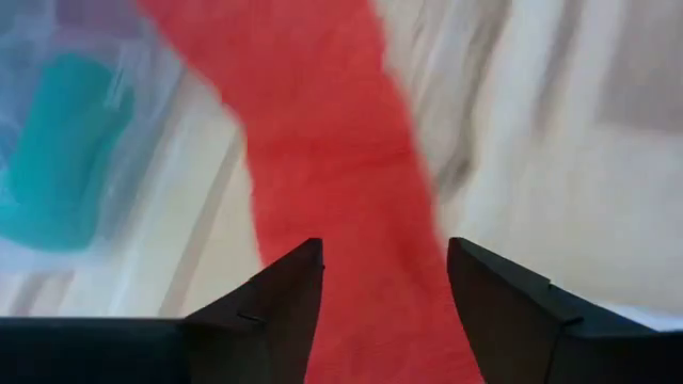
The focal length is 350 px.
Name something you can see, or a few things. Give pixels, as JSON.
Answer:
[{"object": "band", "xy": [342, 160]}]

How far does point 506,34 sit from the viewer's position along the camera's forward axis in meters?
0.180

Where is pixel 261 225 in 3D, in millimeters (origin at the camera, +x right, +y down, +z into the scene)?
(-47, 17, 195)

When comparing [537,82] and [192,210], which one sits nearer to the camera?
[537,82]

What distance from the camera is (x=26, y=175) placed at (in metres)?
0.175

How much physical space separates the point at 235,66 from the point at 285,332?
0.198 meters

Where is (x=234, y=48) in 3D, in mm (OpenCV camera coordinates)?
(-72, -96, 224)

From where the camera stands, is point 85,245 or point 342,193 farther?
point 85,245

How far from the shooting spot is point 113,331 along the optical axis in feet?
0.117

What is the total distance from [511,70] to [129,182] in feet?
0.784

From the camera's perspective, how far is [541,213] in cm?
15.8

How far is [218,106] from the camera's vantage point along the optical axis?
8.76 inches

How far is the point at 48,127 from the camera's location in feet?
0.593

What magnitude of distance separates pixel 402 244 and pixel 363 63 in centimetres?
10.6

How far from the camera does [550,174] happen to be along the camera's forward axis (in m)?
0.160

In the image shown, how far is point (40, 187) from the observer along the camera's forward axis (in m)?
0.181

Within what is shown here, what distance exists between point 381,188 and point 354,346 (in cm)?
7.9
